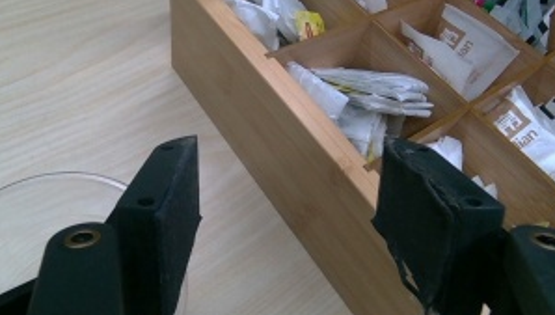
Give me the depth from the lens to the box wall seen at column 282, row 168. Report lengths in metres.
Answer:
0.203m
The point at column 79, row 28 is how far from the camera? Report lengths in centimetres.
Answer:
27.6cm
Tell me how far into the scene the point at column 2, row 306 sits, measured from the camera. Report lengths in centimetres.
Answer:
6.1cm
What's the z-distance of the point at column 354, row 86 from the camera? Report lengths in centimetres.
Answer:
19.8cm
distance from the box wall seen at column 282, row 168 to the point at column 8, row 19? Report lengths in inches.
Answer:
8.9in
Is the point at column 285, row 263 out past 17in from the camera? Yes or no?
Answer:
no
